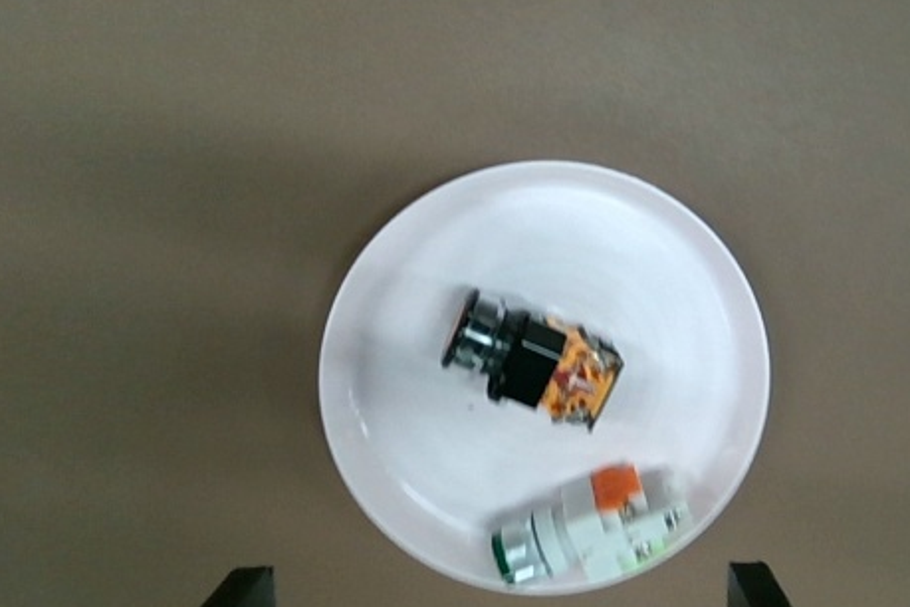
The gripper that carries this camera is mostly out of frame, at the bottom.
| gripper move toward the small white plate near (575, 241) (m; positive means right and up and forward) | [+0.02, +0.07, +0.16] |
